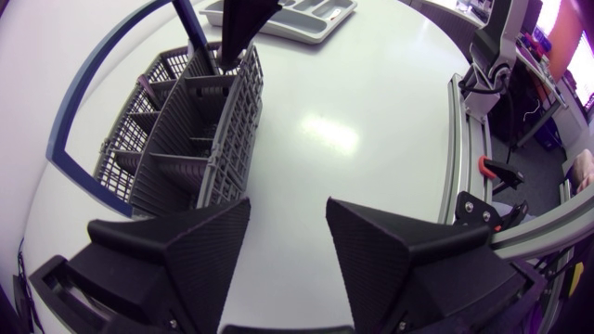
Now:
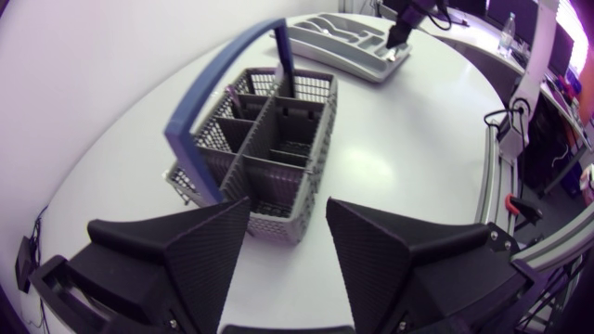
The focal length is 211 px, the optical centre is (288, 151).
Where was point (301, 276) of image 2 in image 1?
[246, 274]
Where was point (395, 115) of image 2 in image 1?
[338, 77]
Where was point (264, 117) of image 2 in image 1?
[170, 104]
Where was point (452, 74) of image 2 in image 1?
[405, 29]
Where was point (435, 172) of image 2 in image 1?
[391, 136]
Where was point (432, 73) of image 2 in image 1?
[382, 29]
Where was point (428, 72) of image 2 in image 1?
[376, 28]
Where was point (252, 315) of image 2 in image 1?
hidden
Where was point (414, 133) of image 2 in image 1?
[361, 94]
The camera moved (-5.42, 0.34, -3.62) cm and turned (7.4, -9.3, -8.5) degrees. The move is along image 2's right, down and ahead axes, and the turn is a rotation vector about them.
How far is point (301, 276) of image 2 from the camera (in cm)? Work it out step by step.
Match in image 1: (246, 274)
Lens distortion: too large to triangulate
Depth by eye ~ 23.5 cm
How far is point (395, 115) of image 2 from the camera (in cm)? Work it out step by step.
Match in image 1: (338, 77)
Lens distortion: too large to triangulate
Depth by eye ~ 38.3 cm
